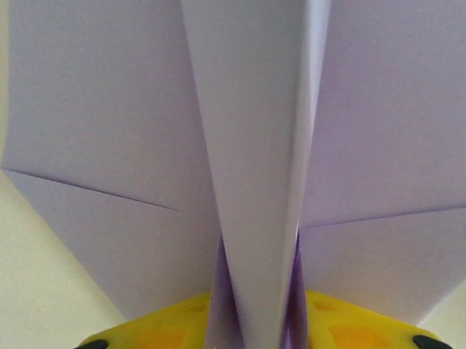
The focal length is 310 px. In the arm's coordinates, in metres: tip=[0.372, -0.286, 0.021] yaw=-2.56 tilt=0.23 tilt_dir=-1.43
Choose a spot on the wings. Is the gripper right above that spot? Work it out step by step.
Wings: pixel (111, 143)
Going straight down, the gripper lands at: (259, 306)
Offset right in the image: about -0.040 m
Offset up in the image: about 0.049 m
Image right, in the arm's axes = (cos(yaw), sin(yaw)) = (cos(-2.56), sin(-2.56)) = (-0.836, -0.549)
Image up, in the arm's axes = (-sin(yaw), cos(yaw)) = (0.549, -0.836)
Move = offset right * image right + offset up * image up = -0.040 * (-0.836, -0.549) + 0.049 * (0.549, -0.836) = (0.060, -0.019) m
Goal = tip + move = (0.372, -0.286) + (0.060, -0.019) = (0.432, -0.305) m
Distance to move = sqrt(0.060^2 + (-0.019)^2) = 0.063 m
Lined up (within 0.02 m)? 0.063 >= 0.02, so no
